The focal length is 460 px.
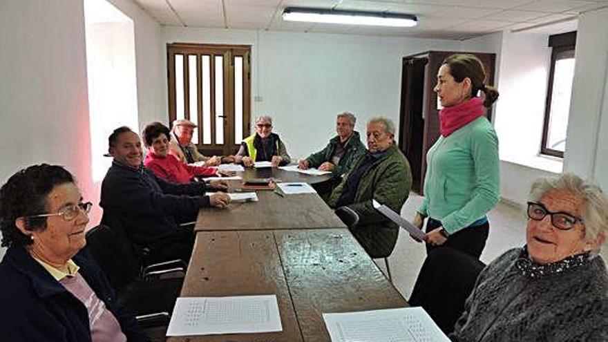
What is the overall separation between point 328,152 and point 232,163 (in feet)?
3.20

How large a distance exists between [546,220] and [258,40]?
6.25m

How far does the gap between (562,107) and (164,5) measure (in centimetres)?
524

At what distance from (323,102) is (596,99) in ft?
12.5

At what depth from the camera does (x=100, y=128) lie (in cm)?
510

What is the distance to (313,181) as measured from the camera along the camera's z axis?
12.1 ft

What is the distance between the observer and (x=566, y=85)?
6012 mm

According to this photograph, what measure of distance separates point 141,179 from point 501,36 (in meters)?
5.46

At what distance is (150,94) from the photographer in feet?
19.7

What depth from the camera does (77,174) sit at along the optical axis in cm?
328

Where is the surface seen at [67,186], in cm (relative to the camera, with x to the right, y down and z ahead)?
(-71, 5, 136)

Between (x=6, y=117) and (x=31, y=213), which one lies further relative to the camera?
(x=6, y=117)

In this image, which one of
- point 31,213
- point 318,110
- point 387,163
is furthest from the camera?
point 318,110

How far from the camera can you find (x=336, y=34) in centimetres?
718

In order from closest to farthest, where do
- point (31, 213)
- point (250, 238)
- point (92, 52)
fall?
point (31, 213)
point (250, 238)
point (92, 52)

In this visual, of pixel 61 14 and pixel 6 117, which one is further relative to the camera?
pixel 61 14

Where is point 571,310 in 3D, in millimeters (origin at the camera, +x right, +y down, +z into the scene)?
(669, 350, 1145)

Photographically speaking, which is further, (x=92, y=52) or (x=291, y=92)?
(x=291, y=92)

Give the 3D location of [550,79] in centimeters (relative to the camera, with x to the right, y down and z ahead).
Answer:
(337, -126, 624)

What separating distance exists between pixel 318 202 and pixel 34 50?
6.07 feet

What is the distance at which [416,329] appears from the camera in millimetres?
1301

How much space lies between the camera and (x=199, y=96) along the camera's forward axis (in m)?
7.05

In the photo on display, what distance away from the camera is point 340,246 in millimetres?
1997
